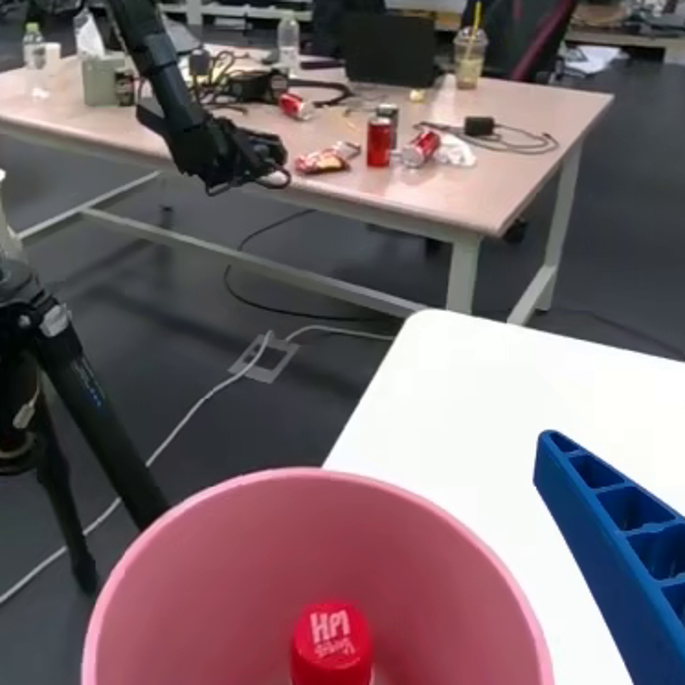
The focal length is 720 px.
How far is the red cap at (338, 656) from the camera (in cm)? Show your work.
Physical size ≈ 3.0 cm
Edges: (291, 656), (371, 656)
Size in the image = 371 - 291 = 80 px
Depth = focal length * physical size / size in the image = 720 * 3.0 / 80 = 27.0 cm
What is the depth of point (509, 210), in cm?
137.0
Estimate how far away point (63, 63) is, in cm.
253.1
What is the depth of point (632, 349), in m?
2.225
